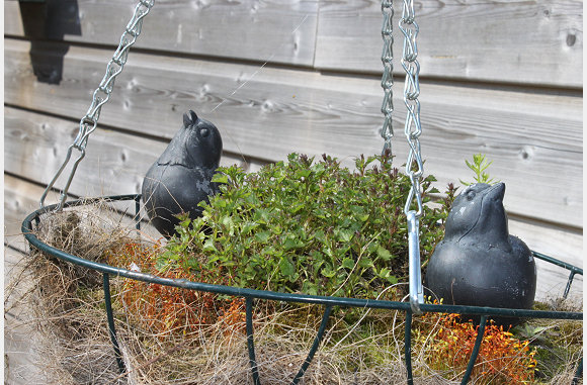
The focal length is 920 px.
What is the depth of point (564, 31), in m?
0.87
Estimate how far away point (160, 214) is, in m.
0.80
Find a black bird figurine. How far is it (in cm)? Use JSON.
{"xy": [482, 255], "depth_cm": 63.3}
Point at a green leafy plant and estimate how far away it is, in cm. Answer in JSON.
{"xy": [305, 228], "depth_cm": 68.9}
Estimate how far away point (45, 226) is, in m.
0.70
